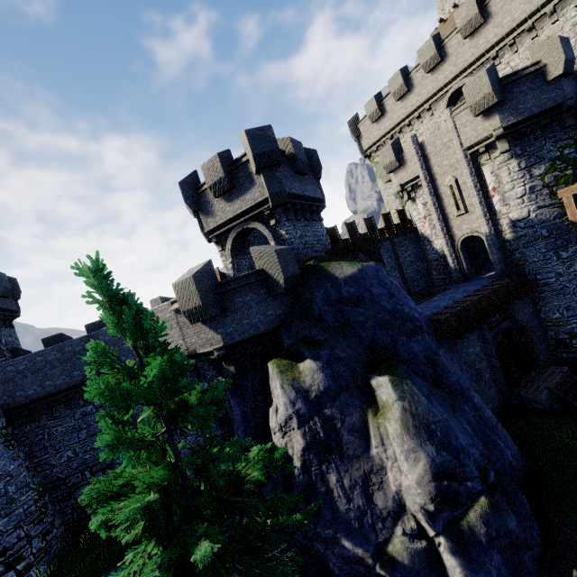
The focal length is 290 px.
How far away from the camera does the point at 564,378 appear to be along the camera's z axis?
14930 millimetres

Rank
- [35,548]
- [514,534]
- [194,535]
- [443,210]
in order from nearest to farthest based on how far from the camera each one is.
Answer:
[194,535]
[514,534]
[35,548]
[443,210]

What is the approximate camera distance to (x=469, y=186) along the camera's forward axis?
733 inches

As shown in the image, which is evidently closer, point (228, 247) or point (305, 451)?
point (305, 451)

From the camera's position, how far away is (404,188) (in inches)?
893

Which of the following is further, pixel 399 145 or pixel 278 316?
pixel 399 145

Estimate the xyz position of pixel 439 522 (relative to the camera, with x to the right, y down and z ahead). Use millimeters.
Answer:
(4327, 6703, 8266)

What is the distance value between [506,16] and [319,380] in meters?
24.7

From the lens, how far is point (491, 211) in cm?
1841

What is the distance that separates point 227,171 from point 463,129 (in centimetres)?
1492

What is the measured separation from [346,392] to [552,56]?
20.4 meters

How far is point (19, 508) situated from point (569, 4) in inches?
1532

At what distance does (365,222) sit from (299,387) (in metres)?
16.7

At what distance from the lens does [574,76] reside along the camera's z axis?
1641 centimetres

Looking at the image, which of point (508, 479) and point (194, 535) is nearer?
point (194, 535)

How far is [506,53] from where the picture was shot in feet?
61.1

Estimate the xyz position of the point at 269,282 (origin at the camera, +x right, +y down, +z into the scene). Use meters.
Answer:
(-0.82, -0.25, 12.16)

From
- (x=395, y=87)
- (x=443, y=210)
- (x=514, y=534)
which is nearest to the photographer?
(x=514, y=534)

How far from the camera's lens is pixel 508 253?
18.3m

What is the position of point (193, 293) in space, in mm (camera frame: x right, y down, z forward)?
(-3647, 190, 11062)

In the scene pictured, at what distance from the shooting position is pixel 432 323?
13.6 meters

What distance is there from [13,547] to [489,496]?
2045 cm

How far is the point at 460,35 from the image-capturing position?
2008 cm
